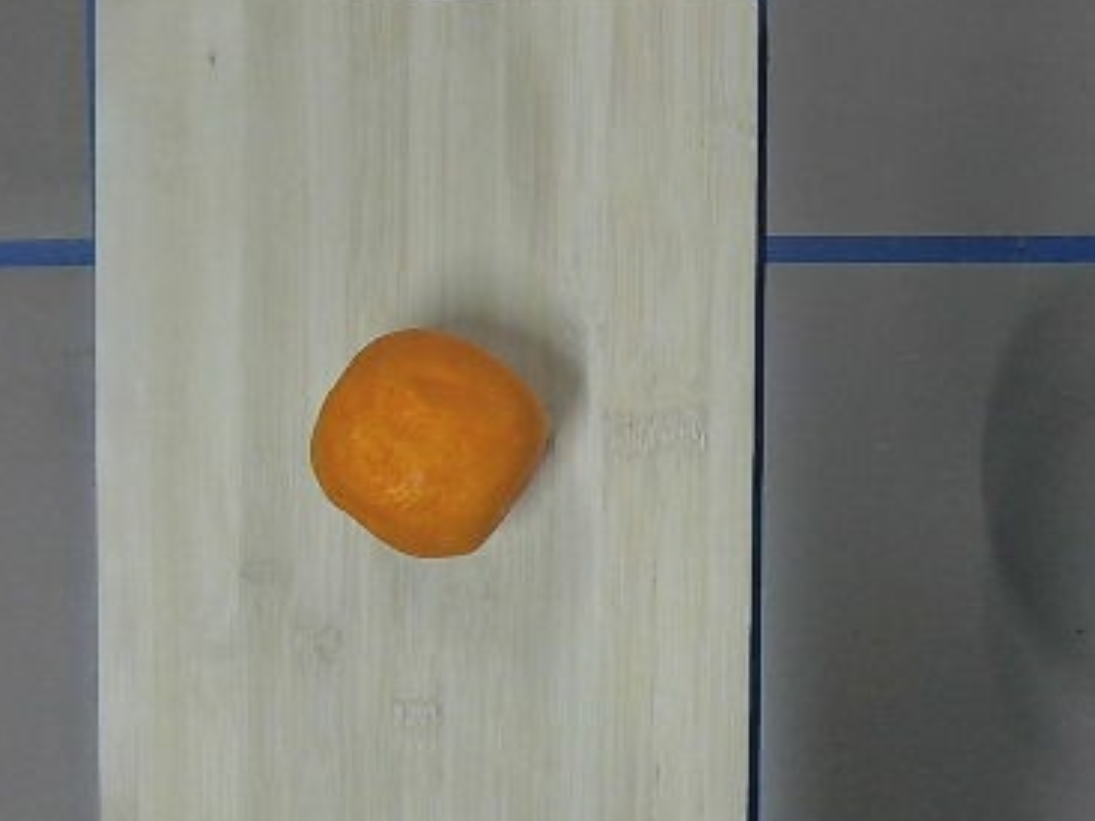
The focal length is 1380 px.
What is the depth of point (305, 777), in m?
0.514
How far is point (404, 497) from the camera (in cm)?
44.1
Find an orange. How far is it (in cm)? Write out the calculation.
Location: (434, 434)
Opposite edges: (364, 527), (489, 352)
Span in the image = sqrt((489 - 364)^2 + (527 - 352)^2) = 215 px
Actual span: about 7.0 cm
Distance from the camera = focal length * actual span / span in the image = 1380 * 7.0 / 215 = 44.9 cm
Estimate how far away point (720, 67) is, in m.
0.505
